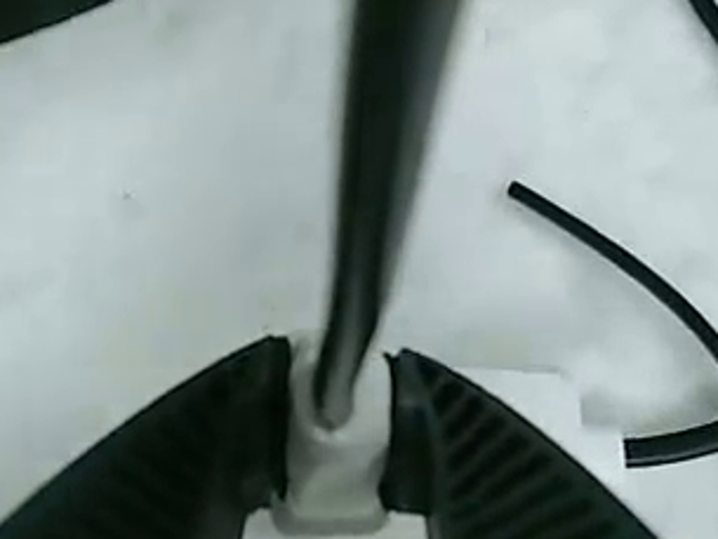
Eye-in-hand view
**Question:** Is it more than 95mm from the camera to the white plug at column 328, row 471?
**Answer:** Yes.

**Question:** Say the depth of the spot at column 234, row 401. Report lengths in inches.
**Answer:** 4.7in.

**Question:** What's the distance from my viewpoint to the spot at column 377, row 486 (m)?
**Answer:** 0.130m.

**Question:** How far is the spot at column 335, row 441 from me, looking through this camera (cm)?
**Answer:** 12.6cm.

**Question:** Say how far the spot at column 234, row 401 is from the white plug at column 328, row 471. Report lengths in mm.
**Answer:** 17mm.

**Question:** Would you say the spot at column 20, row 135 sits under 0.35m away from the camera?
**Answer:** Yes.

